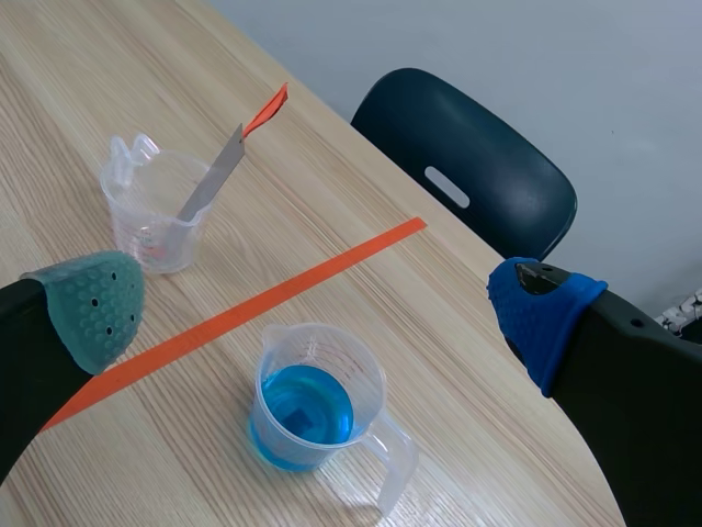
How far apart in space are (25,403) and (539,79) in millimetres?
1082

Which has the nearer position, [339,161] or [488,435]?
[488,435]

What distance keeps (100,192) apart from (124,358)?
19.9 cm

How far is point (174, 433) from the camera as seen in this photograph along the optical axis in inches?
12.80

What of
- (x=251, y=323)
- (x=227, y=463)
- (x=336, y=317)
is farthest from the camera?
(x=336, y=317)

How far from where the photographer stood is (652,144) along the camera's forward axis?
917mm

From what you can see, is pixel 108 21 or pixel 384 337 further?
pixel 108 21

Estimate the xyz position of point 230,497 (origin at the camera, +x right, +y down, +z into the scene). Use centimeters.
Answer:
(-9.3, 17.2, 31.0)

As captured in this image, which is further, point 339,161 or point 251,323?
point 339,161

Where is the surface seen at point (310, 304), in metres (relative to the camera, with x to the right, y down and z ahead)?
(-0.049, 0.045, 0.448)

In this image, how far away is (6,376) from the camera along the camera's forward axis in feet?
0.242

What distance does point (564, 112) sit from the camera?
0.966 meters

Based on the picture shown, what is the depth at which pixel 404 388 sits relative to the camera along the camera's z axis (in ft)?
1.382

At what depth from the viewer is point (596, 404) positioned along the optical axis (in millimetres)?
81

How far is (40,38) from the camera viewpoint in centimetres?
57.8

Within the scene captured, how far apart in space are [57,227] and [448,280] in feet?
1.407

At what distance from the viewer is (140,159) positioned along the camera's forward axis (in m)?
0.387

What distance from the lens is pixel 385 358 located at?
0.436 metres

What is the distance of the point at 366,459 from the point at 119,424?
197mm

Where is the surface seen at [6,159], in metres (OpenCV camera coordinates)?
(-0.359, -0.104, 0.432)

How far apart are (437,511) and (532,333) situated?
322 millimetres

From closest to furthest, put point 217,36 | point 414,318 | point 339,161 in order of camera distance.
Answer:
point 414,318
point 339,161
point 217,36

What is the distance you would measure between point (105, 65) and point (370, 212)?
423mm
